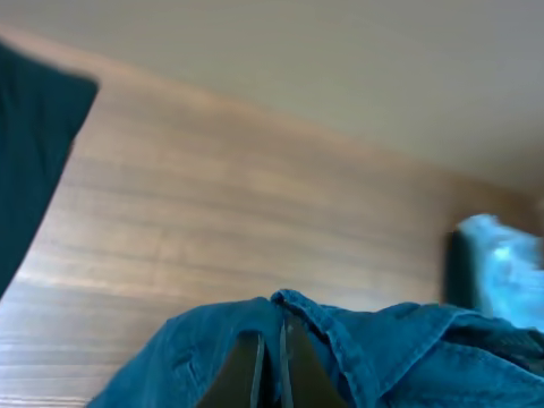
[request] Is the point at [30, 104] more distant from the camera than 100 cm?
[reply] No.
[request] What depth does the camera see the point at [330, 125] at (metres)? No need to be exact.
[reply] Around 0.74 m.
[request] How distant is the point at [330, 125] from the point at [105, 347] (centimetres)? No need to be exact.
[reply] Around 55 cm.
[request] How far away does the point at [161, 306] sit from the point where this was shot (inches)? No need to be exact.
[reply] Around 19 in.
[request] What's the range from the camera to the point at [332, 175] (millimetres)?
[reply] Around 702 mm.
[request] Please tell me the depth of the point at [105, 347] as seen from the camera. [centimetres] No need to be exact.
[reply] Around 44 cm.
